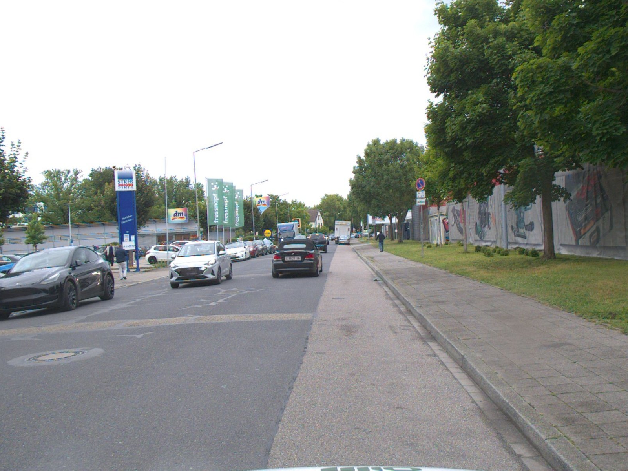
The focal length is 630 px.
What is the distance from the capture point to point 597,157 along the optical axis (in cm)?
1140

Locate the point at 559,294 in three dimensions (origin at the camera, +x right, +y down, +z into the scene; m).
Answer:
(4.44, 1.03, 11.33)

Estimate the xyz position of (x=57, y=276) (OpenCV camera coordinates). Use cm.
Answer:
(-628, 95, 1581)

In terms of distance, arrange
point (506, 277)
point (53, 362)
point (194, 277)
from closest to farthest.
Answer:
1. point (53, 362)
2. point (506, 277)
3. point (194, 277)

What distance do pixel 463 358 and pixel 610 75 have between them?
8.15 meters

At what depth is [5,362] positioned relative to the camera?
8.56 metres

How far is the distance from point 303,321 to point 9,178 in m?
19.7

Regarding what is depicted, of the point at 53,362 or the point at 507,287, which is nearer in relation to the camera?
the point at 53,362

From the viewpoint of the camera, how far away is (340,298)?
1522 centimetres

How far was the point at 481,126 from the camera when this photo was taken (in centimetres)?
1838

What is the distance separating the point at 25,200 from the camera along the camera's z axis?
27379mm

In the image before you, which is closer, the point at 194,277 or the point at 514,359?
the point at 514,359

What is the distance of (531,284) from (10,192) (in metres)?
21.1

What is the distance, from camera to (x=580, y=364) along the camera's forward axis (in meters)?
6.42

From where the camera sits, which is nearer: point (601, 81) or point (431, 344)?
point (431, 344)

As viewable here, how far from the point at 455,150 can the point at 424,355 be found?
13.8 m

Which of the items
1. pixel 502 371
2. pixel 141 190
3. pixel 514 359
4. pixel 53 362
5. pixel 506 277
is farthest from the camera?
pixel 141 190

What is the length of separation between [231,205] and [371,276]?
39026mm

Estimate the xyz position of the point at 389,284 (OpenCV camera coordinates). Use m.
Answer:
(2.28, 1.43, 19.16)

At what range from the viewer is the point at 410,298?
13821mm

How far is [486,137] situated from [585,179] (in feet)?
20.3

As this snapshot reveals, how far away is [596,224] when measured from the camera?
2162 centimetres

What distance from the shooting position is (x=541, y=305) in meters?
10.8
